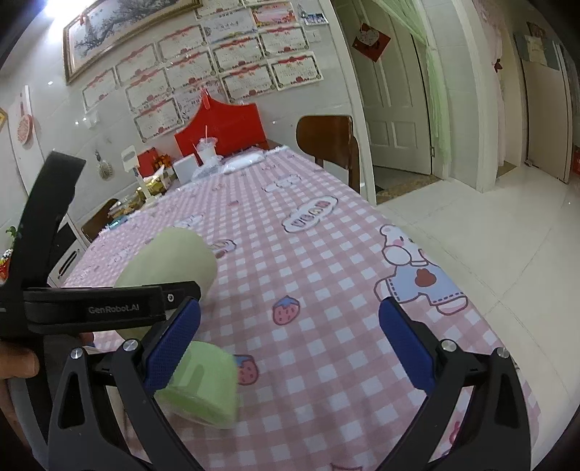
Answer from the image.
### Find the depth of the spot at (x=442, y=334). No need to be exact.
13cm

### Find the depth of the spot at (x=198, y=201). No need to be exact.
54cm

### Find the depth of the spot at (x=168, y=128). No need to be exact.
101cm

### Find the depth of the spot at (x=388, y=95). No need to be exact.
162cm

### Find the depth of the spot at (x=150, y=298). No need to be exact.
11cm

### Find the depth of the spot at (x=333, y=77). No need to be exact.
107cm

